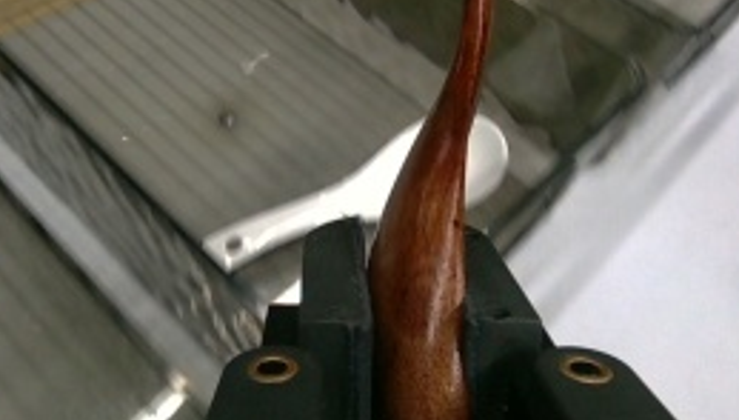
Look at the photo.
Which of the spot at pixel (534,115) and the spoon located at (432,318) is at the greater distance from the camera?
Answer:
The spot at pixel (534,115) lies farther out.
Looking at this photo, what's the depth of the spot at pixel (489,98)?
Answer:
Approximately 11.1 in.
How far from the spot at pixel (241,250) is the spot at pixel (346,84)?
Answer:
Close to 4.1 in.
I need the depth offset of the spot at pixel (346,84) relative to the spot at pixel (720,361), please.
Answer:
Estimated 1.9 in.
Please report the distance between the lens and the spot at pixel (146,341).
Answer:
Maybe 8.2 in.
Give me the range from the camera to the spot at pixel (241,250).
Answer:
About 9.0 in from the camera.
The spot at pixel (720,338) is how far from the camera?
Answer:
Around 9.8 in.
